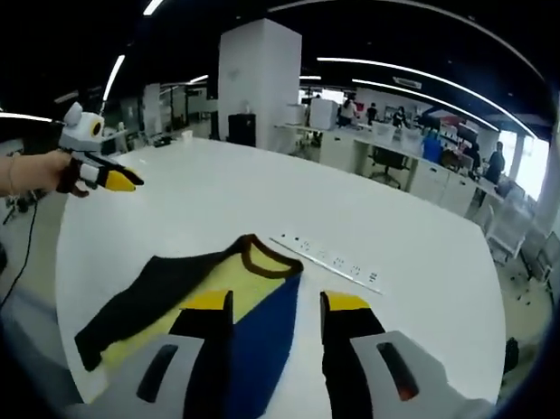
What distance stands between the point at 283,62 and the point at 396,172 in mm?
2710

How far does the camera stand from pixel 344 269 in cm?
37.5

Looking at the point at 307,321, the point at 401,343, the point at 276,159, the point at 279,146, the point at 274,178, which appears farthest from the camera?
the point at 279,146

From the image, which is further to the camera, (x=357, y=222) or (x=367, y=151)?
(x=367, y=151)

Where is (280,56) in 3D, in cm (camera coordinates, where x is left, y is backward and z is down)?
(-1.2, -234.3, -245.3)

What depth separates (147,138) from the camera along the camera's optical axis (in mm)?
4635

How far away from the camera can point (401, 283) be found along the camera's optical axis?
0.330 meters

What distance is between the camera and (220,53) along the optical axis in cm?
244.8

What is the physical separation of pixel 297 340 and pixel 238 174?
0.682 meters

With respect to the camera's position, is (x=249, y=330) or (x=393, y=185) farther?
(x=393, y=185)

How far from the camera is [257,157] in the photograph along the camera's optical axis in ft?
3.306

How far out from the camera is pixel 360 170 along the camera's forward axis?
269.2cm

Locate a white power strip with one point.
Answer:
(330, 259)

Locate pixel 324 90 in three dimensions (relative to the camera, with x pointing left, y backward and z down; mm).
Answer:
(-1211, -4368, -3214)

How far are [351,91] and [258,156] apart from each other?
696.5cm

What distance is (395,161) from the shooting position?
8.371ft

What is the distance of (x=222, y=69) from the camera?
2593mm

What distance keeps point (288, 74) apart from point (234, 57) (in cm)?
95.5

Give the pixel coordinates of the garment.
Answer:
[222, 290]
